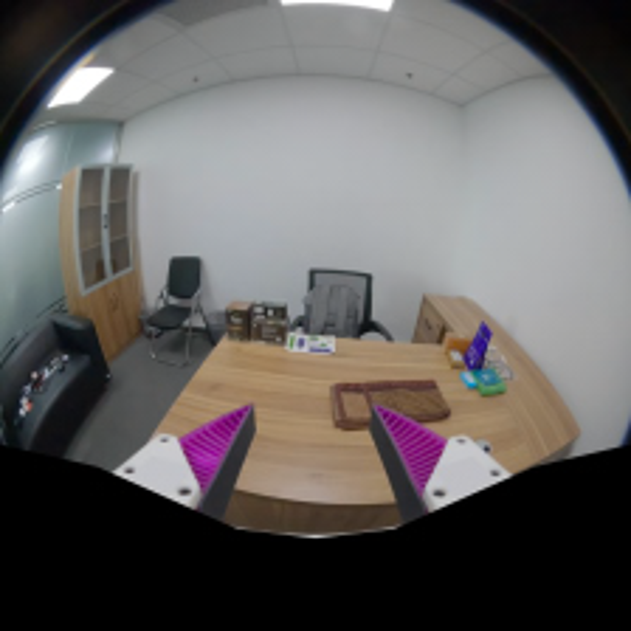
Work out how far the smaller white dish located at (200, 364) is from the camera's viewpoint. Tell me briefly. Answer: I can't tell, because I don't see any smaller white dish.
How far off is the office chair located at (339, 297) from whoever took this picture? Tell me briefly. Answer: Around 1.46 m.
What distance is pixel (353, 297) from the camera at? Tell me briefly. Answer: Somewhere near 1.51 m.
